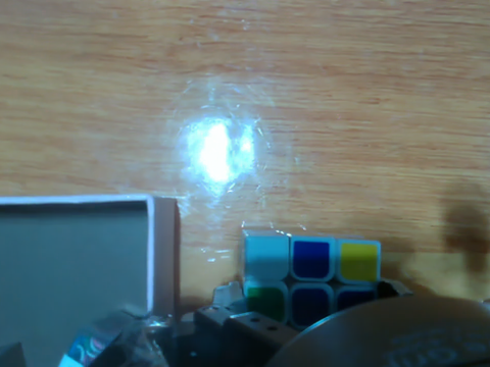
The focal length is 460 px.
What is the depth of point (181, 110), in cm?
25.7
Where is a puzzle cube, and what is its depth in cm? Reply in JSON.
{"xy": [313, 256], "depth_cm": 18.9}
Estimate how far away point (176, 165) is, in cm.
25.5
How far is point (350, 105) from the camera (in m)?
0.256
